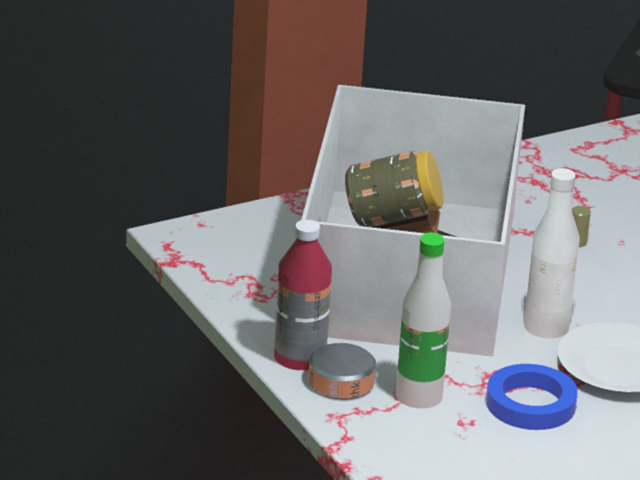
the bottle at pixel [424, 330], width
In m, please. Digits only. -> 0.06
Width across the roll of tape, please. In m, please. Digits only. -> 0.11
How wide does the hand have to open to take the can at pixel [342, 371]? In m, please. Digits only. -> 0.08
